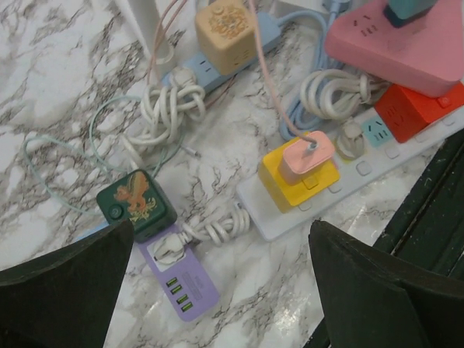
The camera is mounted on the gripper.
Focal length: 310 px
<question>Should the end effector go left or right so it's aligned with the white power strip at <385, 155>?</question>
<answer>Hmm, right.</answer>
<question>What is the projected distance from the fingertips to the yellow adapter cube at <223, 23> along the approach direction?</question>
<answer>272 mm more.</answer>
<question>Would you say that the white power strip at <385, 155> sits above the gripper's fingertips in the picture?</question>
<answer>Yes.</answer>
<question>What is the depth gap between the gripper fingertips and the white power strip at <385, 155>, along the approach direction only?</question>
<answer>Roughly 184 mm.</answer>
